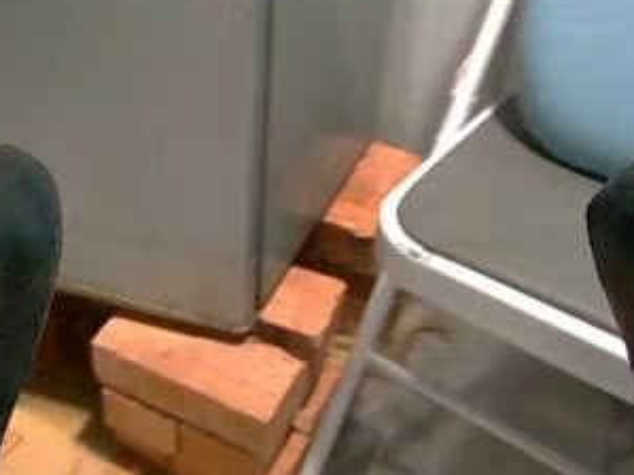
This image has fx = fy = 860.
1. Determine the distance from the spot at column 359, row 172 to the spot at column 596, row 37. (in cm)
41.6 centimetres
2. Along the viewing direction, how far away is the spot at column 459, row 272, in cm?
67.2 centimetres
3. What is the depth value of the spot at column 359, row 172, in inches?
43.6 inches
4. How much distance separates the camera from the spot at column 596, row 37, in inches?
29.4 inches
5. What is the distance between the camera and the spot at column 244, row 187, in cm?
75.5 centimetres
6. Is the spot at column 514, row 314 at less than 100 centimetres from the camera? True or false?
true
